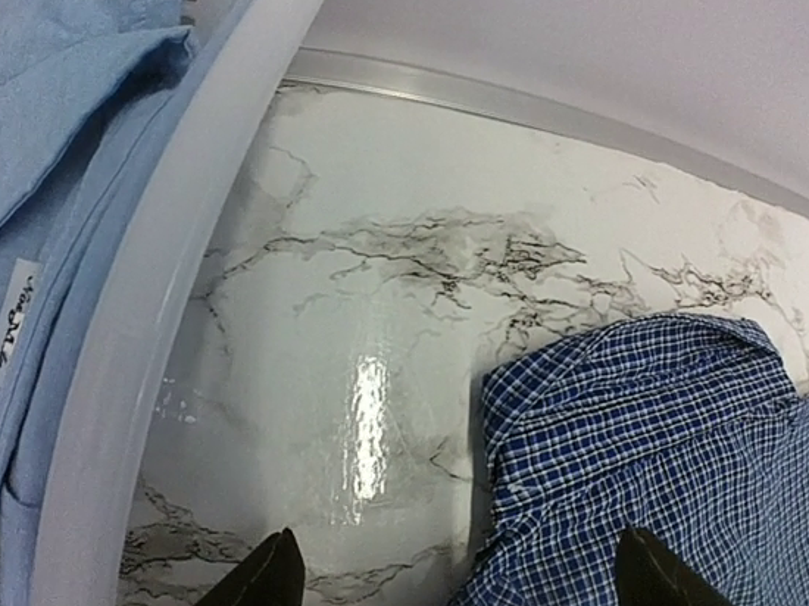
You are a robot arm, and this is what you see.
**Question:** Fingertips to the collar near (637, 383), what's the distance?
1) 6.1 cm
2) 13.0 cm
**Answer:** 2)

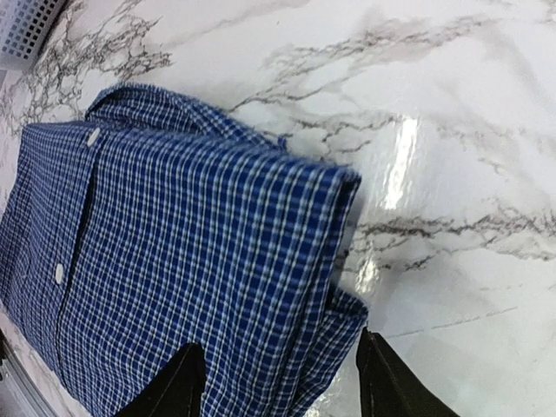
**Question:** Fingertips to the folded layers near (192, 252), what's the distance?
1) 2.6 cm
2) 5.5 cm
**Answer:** 2)

